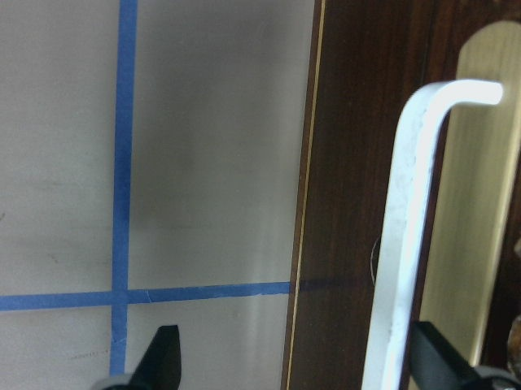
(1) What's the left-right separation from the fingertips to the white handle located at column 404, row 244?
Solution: I'd say 3.6 cm to the right.
